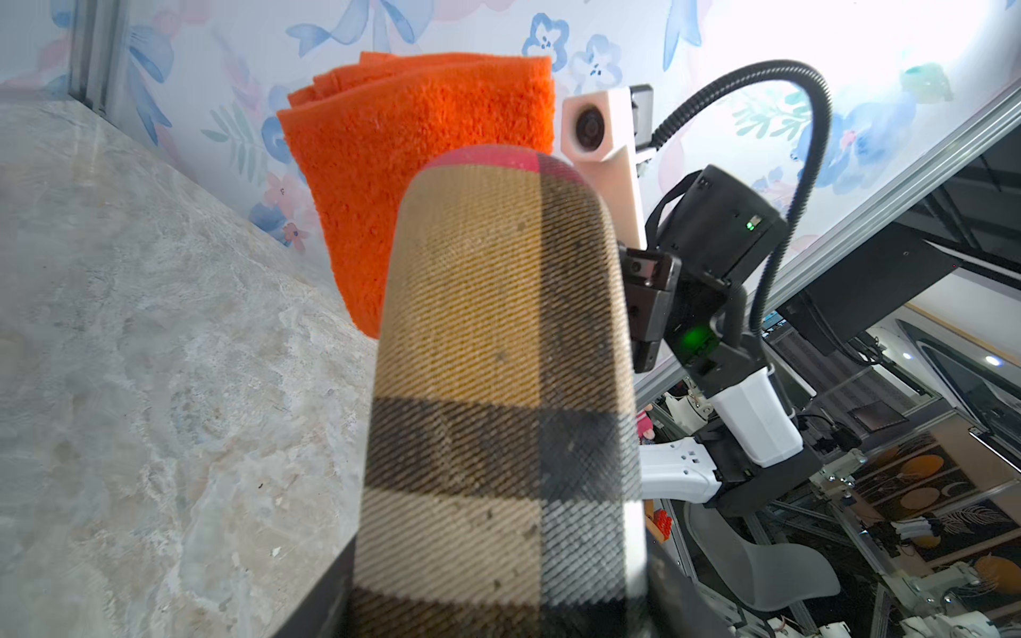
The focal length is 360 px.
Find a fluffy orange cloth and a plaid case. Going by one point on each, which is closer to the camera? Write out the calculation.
Fluffy orange cloth: pixel (381, 114), depth ≈ 14.9 cm
Plaid case: pixel (501, 546), depth ≈ 5.9 cm
Depths: 5.9 < 14.9
Closer: plaid case
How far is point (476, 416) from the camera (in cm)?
6.5
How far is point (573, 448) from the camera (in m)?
0.065
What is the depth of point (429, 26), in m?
0.488
